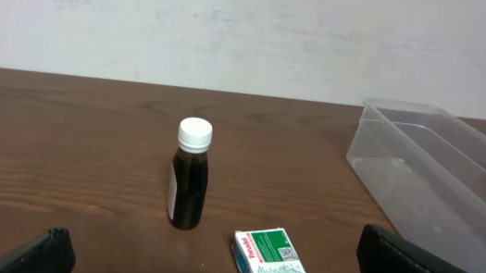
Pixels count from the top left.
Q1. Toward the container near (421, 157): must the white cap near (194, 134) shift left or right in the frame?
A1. right

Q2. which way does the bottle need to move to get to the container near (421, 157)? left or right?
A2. right

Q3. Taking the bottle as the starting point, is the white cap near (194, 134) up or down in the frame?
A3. up

